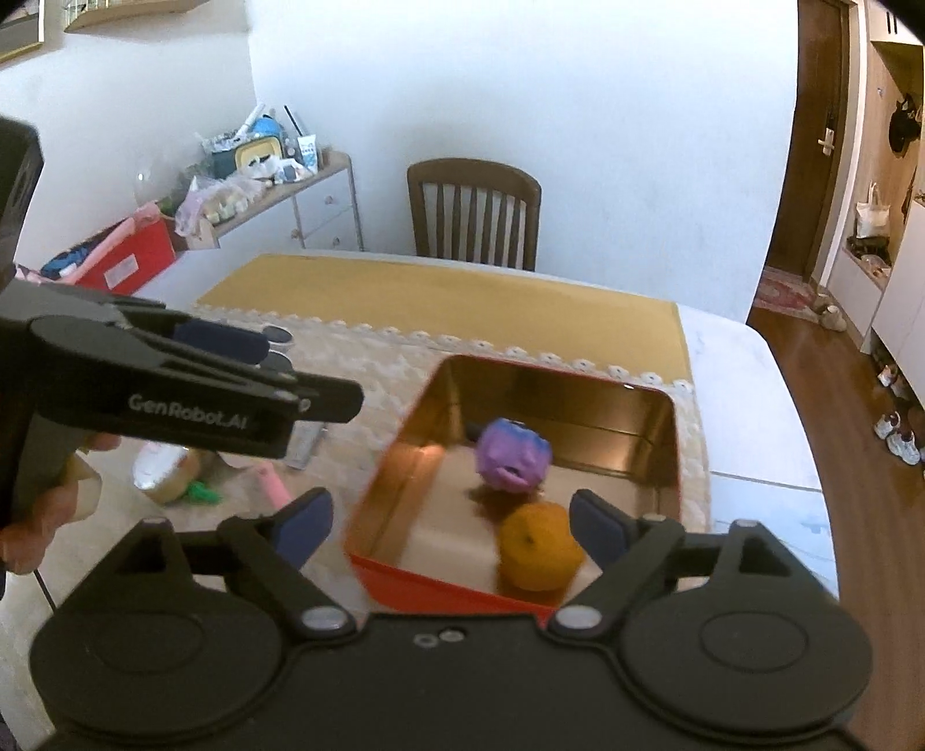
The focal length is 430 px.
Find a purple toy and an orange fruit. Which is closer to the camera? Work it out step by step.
Purple toy: pixel (514, 454), depth ≈ 26.6 cm
Orange fruit: pixel (540, 546), depth ≈ 21.7 cm
Comparison: 21.7 < 26.6
Closer: orange fruit
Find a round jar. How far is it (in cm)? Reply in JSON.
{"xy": [165, 468], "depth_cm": 28.5}
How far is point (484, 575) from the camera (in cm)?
26.0
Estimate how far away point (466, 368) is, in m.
0.33
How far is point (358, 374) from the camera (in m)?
0.41
